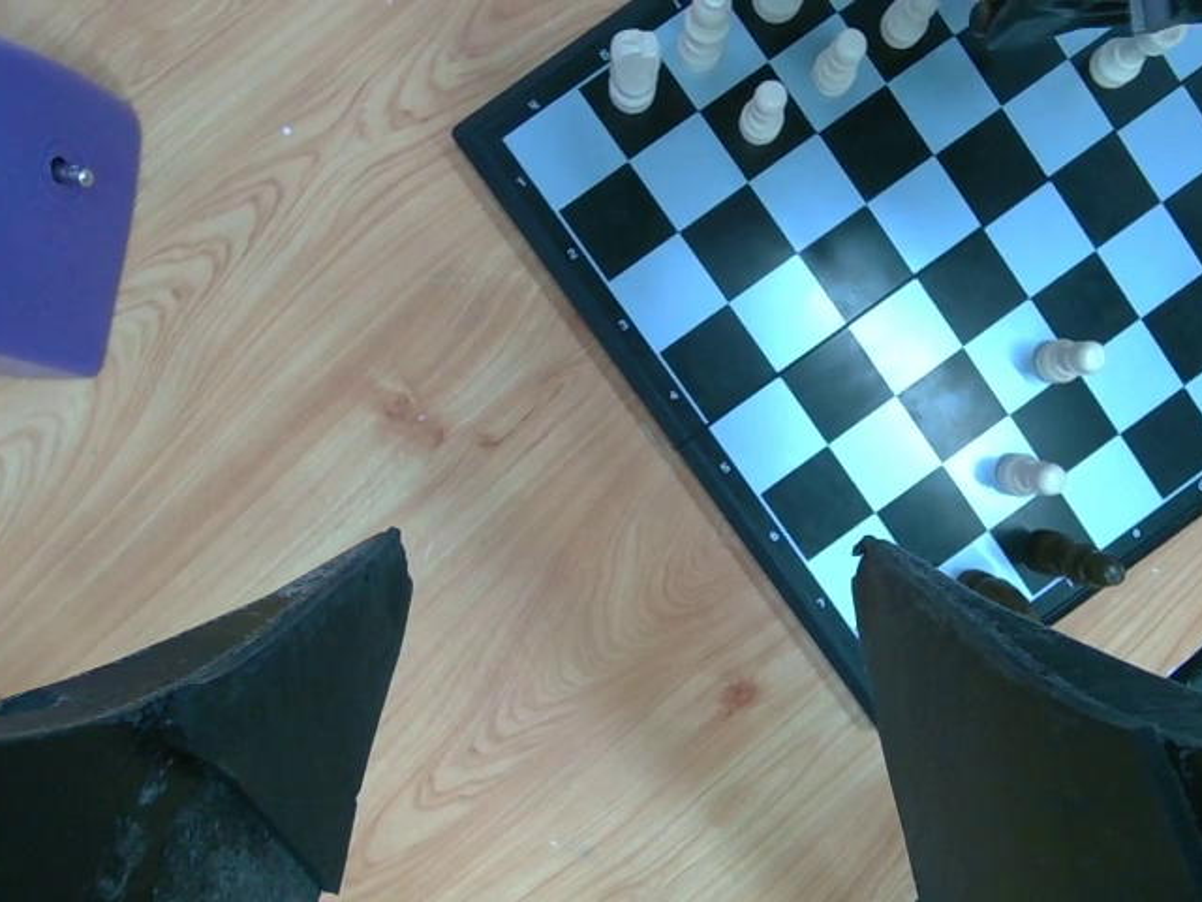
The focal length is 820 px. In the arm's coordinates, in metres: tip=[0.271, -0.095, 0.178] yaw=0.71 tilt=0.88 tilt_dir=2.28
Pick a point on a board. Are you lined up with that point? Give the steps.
Board: at (825, 280)
Where the gripper would land, going straight down: (627, 498)
Offset right in the picture: about 0.072 m
Offset up in the picture: about 0.083 m
Picture right, in the arm's axes = (cos(yaw), sin(yaw)) = (cos(0.71), sin(0.71)) = (0.758, 0.652)
Picture up, in the arm's axes = (-sin(yaw), cos(yaw)) = (-0.652, 0.758)
Move = offset right * picture right + offset up * picture up = 0.072 * (0.758, 0.652) + 0.083 * (-0.652, 0.758) = (0.000, 0.110) m
Target = tip + move = (0.271, -0.095) + (0.000, 0.110) = (0.271, 0.015) m
Length of the move = sqrt(0.000^2 + 0.110^2) = 0.110 m
Lined up (within 0.02 m)? 0.110 >= 0.02, so no
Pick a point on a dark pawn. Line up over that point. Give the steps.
Dark pawn: at (1058, 555)
Where the gripper would land, going straight down: (627, 498)
Offset right in the picture: about 0.157 m
Offset up in the picture: about -0.017 m
Picture right, in the arm's axes = (cos(yaw), sin(yaw)) = (cos(0.71), sin(0.71)) = (0.758, 0.652)
Picture up, in the arm's axes = (-sin(yaw), cos(yaw)) = (-0.652, 0.758)
Move = offset right * picture right + offset up * picture up = 0.157 * (0.758, 0.652) + (-0.017) * (-0.652, 0.758) = (0.130, 0.089) m
Target = tip + move = (0.271, -0.095) + (0.130, 0.089) = (0.401, -0.006) m
Length of the move = sqrt(0.130^2 + 0.089^2) = 0.158 m
Lined up before moving (within 0.02 m)? 0.158 >= 0.02, so no
